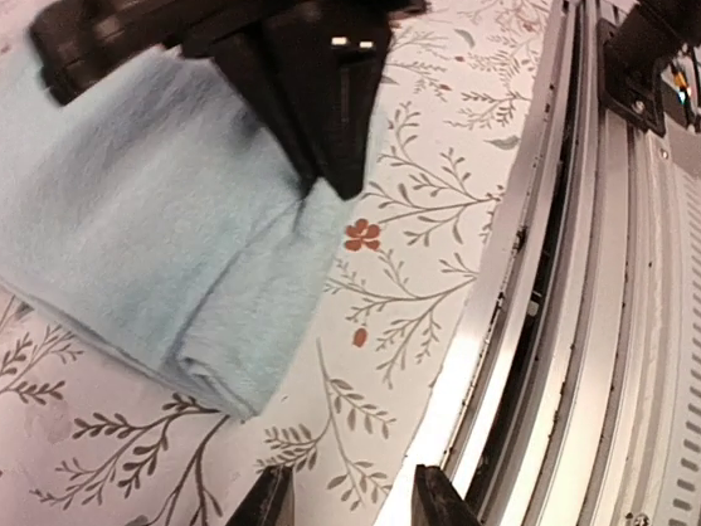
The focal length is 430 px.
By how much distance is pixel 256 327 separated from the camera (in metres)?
0.140

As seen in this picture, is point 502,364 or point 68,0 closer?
point 68,0

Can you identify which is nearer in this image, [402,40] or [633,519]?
[633,519]

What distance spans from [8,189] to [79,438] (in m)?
0.133

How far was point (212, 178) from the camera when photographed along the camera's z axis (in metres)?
0.186

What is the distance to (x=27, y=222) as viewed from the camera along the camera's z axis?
6.50 inches

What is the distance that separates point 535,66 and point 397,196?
203mm

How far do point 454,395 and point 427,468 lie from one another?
0.086 m

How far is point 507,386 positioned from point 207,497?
5.27 inches

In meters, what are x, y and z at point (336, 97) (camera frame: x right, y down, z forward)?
(-0.005, -0.059, 0.146)

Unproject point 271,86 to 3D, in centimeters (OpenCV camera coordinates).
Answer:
(-3.0, -6.6, 15.0)

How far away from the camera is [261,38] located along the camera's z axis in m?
0.144

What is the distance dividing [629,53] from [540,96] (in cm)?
13.4

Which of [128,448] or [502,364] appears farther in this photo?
[502,364]

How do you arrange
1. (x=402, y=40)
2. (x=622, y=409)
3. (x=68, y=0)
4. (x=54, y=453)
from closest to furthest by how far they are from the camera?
(x=68, y=0)
(x=54, y=453)
(x=622, y=409)
(x=402, y=40)

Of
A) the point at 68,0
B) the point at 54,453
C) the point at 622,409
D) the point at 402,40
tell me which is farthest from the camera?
the point at 402,40

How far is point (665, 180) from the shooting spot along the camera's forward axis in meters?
0.264

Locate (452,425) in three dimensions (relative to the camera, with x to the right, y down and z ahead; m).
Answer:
(0.042, 0.066, 0.163)

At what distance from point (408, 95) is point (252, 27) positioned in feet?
0.449

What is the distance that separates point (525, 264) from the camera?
208 mm

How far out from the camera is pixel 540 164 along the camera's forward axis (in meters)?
0.246

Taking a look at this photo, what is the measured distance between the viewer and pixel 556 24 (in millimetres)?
361

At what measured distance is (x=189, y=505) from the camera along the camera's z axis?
0.133 meters
